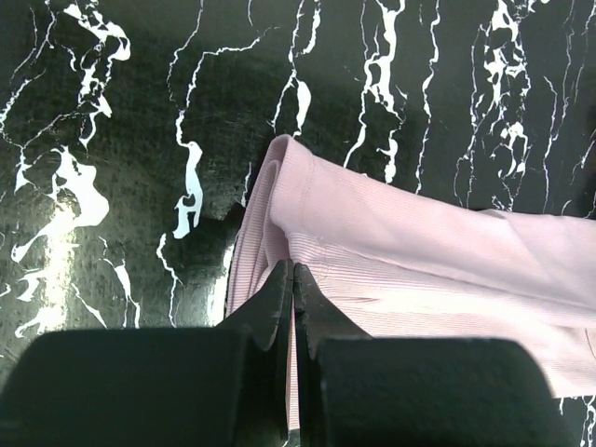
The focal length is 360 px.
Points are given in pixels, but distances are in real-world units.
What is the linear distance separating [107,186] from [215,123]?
0.06 meters

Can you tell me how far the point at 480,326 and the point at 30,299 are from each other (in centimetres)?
29.6

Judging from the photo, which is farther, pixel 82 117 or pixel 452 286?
pixel 452 286

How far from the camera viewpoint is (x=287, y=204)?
0.20m

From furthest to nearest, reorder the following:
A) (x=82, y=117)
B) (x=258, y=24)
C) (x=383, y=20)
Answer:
(x=383, y=20)
(x=258, y=24)
(x=82, y=117)

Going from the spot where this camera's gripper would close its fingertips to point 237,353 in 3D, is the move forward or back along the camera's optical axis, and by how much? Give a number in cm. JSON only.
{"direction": "back", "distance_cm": 11.4}

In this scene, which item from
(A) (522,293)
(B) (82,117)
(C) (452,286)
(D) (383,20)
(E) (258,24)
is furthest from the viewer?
(A) (522,293)

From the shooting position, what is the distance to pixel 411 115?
24.3 centimetres

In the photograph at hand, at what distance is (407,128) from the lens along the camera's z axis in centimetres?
24.4

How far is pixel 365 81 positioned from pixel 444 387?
0.739ft

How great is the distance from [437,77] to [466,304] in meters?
0.16

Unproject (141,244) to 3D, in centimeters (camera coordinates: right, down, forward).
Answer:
(-8.3, 0.9, 19.0)

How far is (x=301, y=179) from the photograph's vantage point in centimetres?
20.7

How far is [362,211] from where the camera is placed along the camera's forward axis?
0.750 ft

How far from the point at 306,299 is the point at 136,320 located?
0.13 metres

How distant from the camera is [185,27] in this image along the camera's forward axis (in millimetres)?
185

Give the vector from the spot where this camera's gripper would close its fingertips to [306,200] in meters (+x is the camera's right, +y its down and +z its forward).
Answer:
(0.006, -0.035, 0.062)

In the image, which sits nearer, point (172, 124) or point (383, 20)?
point (172, 124)

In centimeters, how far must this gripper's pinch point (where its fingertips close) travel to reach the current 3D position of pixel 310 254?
5.1

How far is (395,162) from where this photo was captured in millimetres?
243

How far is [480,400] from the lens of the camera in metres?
0.03

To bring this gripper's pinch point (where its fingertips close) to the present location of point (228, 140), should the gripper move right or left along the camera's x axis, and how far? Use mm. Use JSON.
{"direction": "left", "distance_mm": 37}

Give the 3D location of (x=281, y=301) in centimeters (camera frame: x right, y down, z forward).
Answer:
(-0.5, 2.0, 10.0)

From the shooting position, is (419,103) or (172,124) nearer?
(172,124)

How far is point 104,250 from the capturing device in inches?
7.23

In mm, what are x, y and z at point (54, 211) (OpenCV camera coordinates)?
(-118, -7, 173)

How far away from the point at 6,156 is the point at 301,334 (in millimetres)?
167
